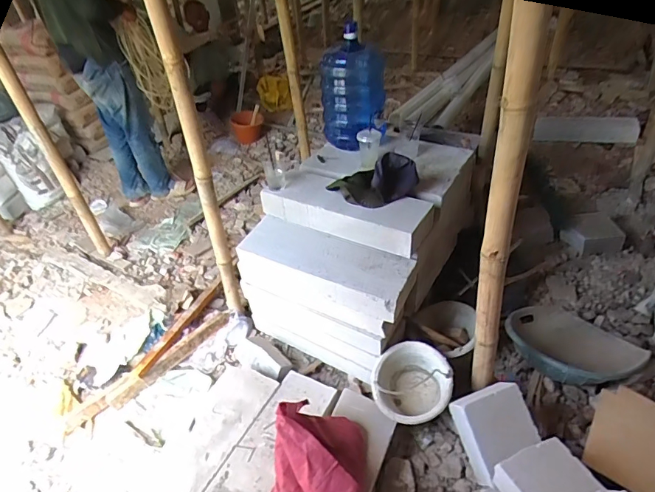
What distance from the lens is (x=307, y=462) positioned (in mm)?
1182

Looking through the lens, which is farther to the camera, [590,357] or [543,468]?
[590,357]

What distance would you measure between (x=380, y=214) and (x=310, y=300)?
382 millimetres

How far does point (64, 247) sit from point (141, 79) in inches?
39.04

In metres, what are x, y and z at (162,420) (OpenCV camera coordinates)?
(-0.582, 0.616, 1.550)

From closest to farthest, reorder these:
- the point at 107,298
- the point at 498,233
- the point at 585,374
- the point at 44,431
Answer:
the point at 498,233 → the point at 585,374 → the point at 44,431 → the point at 107,298

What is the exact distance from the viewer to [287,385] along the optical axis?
1582 millimetres

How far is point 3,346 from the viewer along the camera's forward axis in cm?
194.4

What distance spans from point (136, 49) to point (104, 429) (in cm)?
168.5

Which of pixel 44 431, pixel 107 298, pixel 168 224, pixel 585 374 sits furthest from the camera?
pixel 168 224

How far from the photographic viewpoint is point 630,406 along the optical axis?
1458 millimetres

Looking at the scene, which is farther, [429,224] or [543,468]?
[429,224]

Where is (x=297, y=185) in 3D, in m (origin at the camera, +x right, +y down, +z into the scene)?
(-0.109, -0.220, 1.608)

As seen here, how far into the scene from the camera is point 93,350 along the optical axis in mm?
1853

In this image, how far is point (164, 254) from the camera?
2.287 metres

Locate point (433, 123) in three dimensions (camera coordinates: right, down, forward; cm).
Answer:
(57.9, -67.2, 240.2)

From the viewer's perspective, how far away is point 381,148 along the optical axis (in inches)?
64.07

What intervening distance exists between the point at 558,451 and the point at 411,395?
0.469 metres

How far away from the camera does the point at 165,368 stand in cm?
173.0

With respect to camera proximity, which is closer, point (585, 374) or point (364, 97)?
point (585, 374)

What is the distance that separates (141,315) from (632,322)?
80.78 inches

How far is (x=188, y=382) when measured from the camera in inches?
67.11

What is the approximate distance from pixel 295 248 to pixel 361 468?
0.734 m
